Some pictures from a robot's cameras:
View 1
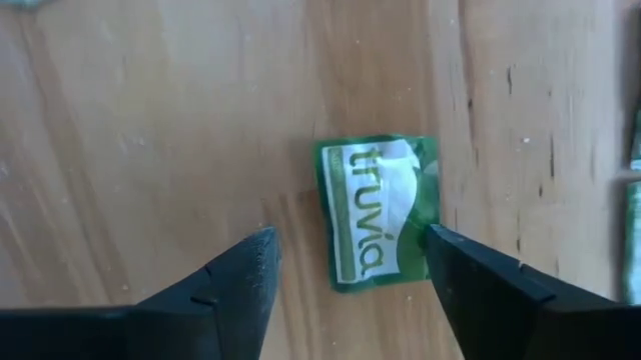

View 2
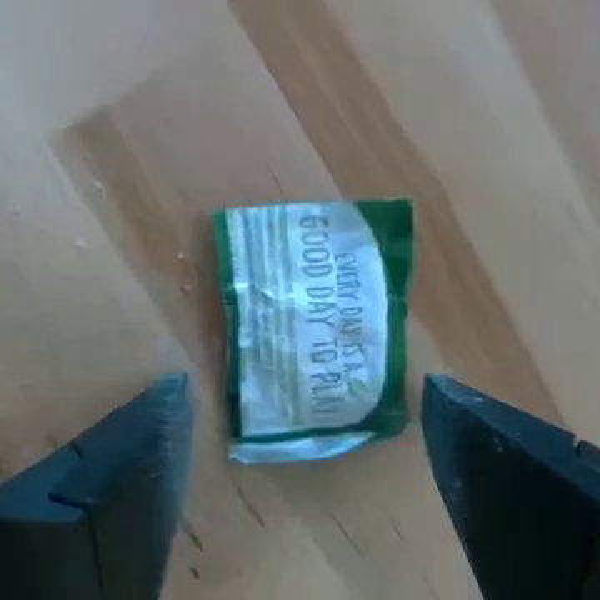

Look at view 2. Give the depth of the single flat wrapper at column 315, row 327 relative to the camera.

0.109 m

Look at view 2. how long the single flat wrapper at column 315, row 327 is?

0.052 m

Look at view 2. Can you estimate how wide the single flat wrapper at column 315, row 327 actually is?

0.036 m

